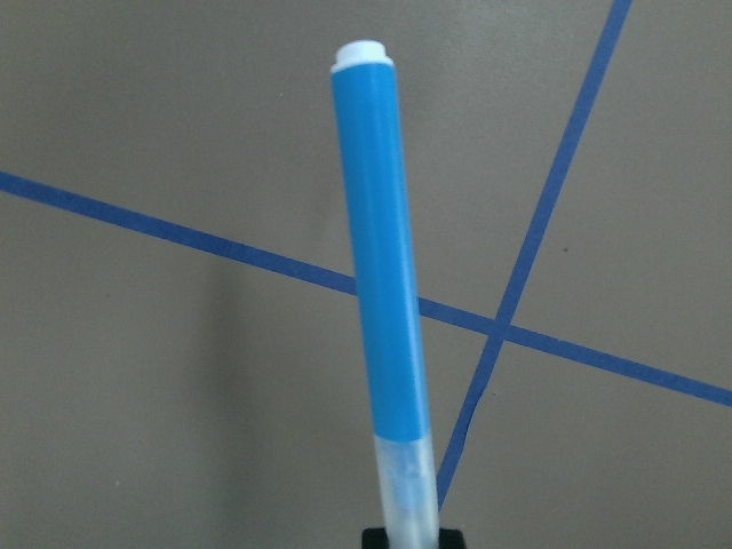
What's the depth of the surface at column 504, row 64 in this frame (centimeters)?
Maybe 29.1cm.
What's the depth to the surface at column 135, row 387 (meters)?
Somewhere near 0.302m.
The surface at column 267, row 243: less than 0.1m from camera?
No.
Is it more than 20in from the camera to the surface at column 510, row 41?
No.
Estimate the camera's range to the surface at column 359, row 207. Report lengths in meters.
0.121m, roughly.
